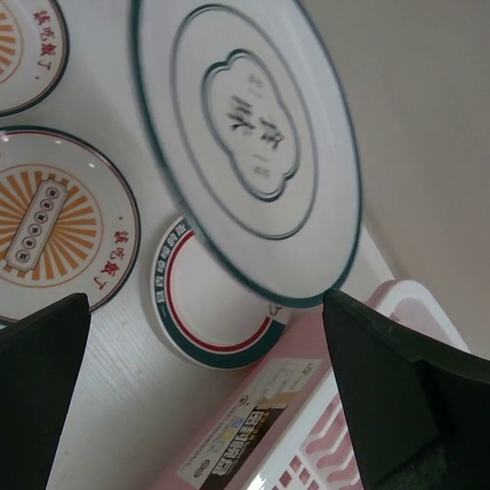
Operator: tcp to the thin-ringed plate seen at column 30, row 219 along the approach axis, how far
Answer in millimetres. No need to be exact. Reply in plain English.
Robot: Counting only the direction the gripper points, the thin-ringed plate seen at column 30, row 219 is ahead of the jaw tips by 166 millimetres.
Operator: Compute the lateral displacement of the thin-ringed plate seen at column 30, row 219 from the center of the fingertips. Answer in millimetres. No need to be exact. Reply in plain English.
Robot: Measured left/right from the fingertips, the thin-ringed plate seen at column 30, row 219 sits 161 millimetres to the left.
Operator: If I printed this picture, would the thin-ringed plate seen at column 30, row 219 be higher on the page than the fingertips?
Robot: Yes.
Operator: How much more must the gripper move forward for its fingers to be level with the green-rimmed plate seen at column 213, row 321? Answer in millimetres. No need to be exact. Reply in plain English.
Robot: In the pointing direction, the distance still to close between the jaws and the green-rimmed plate seen at column 213, row 321 is 137 millimetres.
